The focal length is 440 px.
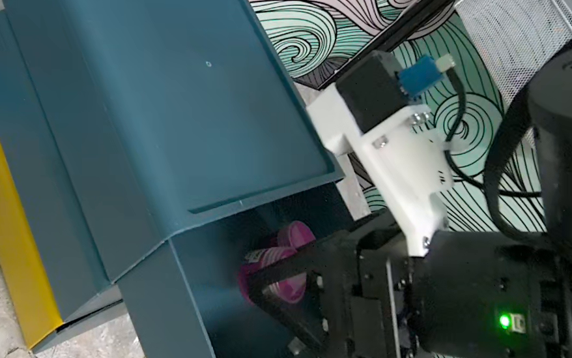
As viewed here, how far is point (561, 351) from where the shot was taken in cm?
20.1

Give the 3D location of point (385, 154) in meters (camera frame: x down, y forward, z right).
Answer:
(-0.012, 0.242, 0.050)

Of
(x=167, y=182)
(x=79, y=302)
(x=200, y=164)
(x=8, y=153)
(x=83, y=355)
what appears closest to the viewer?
(x=167, y=182)

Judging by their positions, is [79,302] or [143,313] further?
[79,302]

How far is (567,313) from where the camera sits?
0.652 ft

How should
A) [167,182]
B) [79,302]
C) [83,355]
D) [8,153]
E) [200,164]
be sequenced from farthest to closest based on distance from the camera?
1. [83,355]
2. [8,153]
3. [79,302]
4. [200,164]
5. [167,182]

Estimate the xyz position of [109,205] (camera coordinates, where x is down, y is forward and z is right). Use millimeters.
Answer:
(14, 233, -100)

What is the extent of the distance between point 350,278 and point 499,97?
0.615 meters

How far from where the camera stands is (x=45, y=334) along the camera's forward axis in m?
0.300

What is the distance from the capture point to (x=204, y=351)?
0.219 metres

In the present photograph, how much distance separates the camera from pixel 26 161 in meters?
0.285

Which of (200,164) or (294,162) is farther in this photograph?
(294,162)

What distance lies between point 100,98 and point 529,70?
61.5cm

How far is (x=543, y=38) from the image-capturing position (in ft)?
2.126

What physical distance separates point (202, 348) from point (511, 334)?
142mm

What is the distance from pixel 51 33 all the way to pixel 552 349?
0.958 feet

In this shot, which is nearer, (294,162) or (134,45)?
(134,45)

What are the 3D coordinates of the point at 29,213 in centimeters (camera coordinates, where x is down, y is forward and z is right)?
(2.3, 29.0, -18.5)

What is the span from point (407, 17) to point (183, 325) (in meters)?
0.756

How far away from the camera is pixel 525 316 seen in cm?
20.8

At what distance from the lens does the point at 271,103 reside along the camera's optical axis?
0.321 metres

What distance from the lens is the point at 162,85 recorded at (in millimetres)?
247

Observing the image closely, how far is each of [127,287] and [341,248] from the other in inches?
4.75
